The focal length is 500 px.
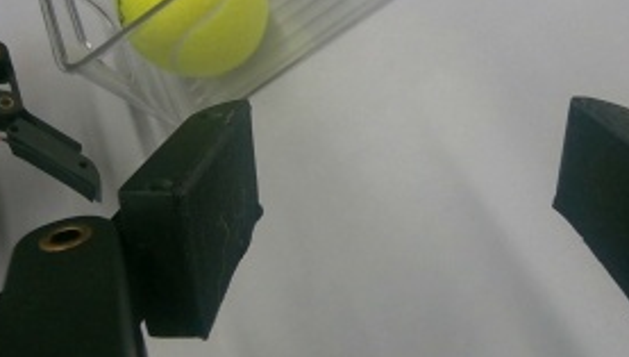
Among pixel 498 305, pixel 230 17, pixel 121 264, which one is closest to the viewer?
pixel 121 264

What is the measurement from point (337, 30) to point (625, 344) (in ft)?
0.587

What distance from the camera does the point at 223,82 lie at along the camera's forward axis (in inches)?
10.18

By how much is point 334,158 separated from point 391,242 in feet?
0.154

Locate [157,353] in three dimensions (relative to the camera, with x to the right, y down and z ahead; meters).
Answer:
(-0.067, 0.075, 0.229)

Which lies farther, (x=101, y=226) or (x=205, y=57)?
(x=205, y=57)

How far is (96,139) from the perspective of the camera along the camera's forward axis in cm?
28.5

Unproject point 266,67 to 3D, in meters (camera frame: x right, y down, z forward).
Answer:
(-0.024, -0.056, 0.251)

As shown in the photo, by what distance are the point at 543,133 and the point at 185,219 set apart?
6.23 inches

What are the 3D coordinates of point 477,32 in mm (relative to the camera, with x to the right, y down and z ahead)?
(73, -65, 211)

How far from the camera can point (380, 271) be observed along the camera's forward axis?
19.8 cm

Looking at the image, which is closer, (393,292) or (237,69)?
(393,292)

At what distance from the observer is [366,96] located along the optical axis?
0.225 metres

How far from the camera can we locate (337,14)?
0.243 metres

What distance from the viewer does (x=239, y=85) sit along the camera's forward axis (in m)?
0.255

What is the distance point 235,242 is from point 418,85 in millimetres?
145

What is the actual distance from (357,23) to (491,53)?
0.226 feet

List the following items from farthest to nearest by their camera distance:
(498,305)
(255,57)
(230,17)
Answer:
(255,57), (230,17), (498,305)

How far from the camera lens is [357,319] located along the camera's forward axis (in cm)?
19.6

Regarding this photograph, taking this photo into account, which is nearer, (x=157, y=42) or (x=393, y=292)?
(x=393, y=292)

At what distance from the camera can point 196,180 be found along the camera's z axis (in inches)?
3.08

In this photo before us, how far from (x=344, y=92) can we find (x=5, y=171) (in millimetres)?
213

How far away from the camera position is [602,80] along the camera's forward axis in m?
0.182
